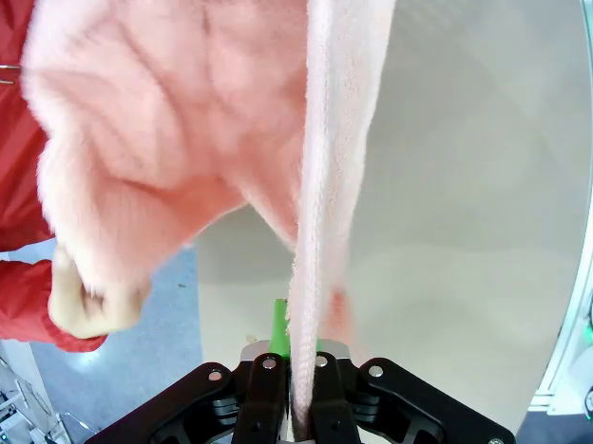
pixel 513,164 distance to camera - 0.39 m
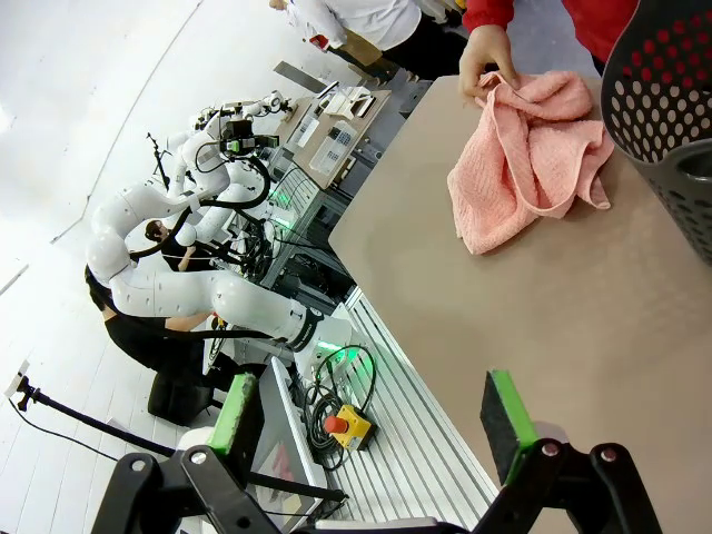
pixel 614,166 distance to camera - 0.47 m
